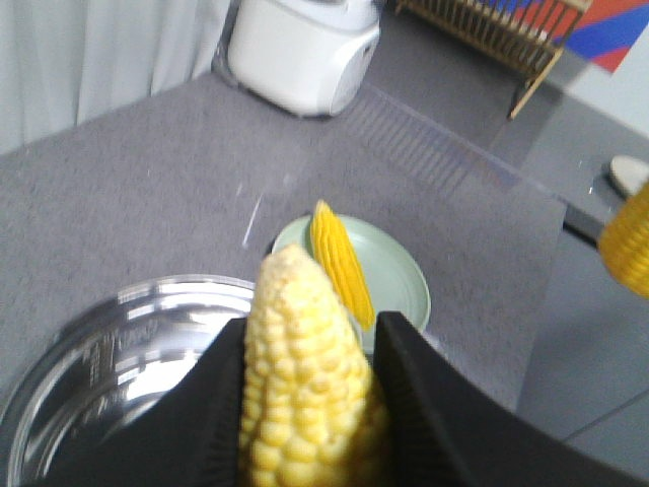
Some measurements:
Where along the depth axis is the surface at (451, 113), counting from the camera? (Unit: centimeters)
About 102.9 cm.
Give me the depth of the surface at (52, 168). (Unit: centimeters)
The depth is 57.1 cm.
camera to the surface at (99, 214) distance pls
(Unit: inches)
Looks like 21.6 in.
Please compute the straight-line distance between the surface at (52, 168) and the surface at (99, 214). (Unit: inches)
Close to 3.3 in.
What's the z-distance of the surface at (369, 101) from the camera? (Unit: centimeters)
Somewhere near 94.4 cm.
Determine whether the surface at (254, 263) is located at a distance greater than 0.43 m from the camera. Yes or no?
Yes
